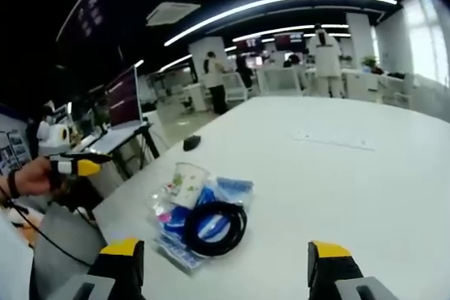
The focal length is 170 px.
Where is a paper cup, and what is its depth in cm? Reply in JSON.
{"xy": [189, 178], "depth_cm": 33.0}
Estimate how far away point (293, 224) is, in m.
0.268
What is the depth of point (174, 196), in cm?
32.2
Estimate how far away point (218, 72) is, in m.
2.958
